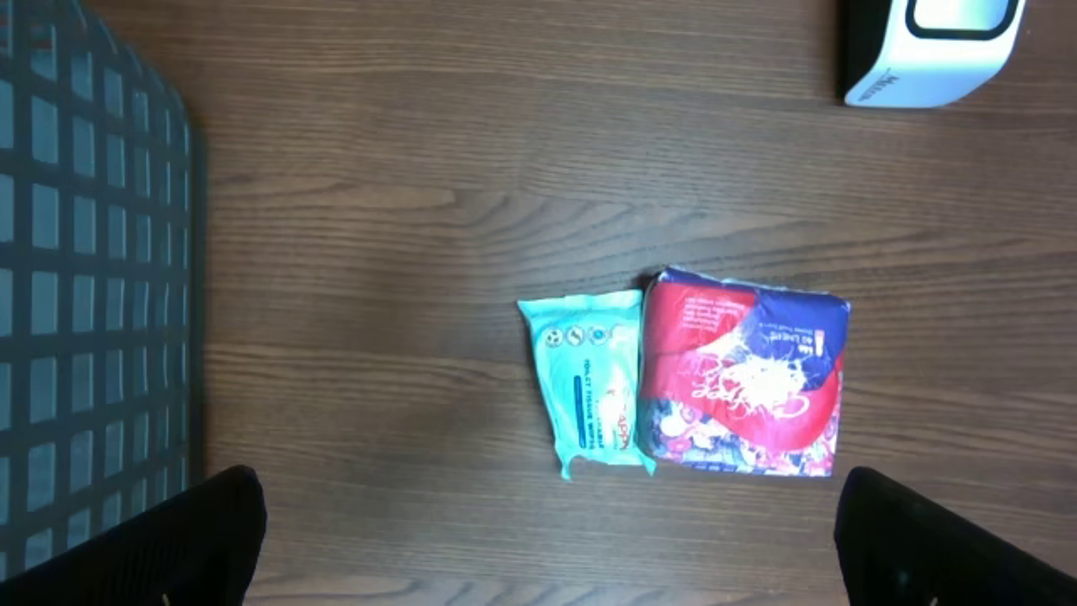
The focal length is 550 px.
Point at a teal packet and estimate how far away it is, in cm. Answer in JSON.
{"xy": [588, 379], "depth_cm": 36.9}
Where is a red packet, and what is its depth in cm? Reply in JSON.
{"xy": [746, 379], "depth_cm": 34.5}
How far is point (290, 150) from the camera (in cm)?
39.6
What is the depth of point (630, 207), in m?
0.407
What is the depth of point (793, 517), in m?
0.409
